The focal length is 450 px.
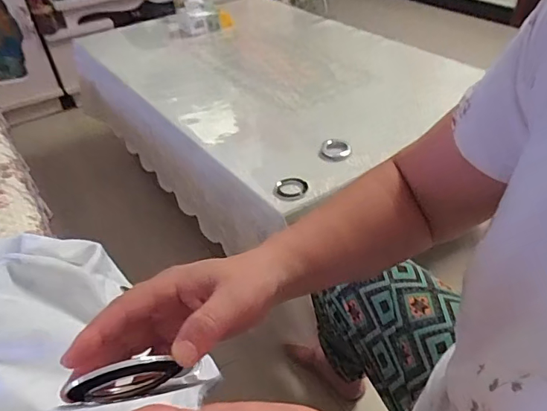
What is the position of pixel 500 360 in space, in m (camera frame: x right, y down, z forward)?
(0.139, 0.095, 0.269)

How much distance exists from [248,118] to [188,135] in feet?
0.482

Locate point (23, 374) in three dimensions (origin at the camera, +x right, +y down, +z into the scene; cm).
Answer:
(-27.8, 18.8, 50.4)

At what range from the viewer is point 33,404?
19.13 inches

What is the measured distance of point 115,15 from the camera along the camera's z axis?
6.870 ft

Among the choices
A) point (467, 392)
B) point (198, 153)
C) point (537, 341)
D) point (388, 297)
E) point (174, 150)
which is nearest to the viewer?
point (537, 341)

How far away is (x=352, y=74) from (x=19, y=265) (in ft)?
3.111

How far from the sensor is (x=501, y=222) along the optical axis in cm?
30.4

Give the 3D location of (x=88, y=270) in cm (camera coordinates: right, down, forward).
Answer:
(-25.6, 9.0, 63.2)

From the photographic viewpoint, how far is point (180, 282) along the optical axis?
11.10 inches

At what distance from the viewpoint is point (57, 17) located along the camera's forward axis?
2.002m

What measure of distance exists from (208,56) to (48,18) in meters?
0.992

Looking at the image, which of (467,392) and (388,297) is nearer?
(467,392)

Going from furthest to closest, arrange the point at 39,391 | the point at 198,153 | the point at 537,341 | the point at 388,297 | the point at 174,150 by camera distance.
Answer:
the point at 174,150 → the point at 198,153 → the point at 388,297 → the point at 39,391 → the point at 537,341

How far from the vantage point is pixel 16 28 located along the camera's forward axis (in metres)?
2.054

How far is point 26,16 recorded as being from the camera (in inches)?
79.34

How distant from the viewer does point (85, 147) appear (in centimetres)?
192.3

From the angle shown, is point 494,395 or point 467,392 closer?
point 494,395

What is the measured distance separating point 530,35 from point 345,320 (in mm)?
446

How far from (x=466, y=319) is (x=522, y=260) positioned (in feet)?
0.246

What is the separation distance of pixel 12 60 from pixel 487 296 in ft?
7.648

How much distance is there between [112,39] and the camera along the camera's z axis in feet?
5.452
